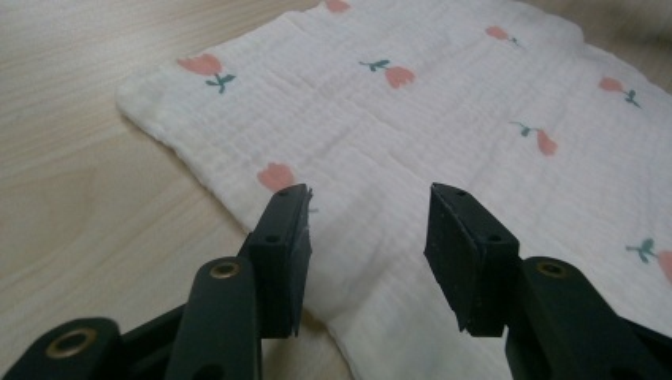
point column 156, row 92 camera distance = 6 in.
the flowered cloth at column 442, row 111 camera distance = 7 in.
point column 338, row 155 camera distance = 6 in.
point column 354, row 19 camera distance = 8 in.
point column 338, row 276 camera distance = 5 in.
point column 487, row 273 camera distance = 3 in.
